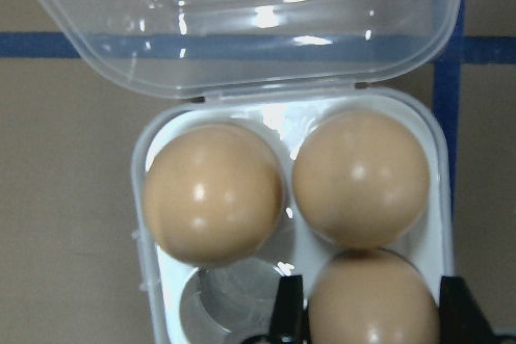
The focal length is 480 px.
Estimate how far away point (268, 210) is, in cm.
14.5
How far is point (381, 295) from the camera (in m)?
0.142
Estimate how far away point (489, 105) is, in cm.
18.4
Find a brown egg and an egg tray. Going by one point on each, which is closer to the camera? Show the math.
Brown egg: pixel (370, 305), depth ≈ 13.9 cm
Egg tray: pixel (200, 320), depth ≈ 18.0 cm
Compare the depths: 13.9 < 18.0
Closer to the camera: brown egg
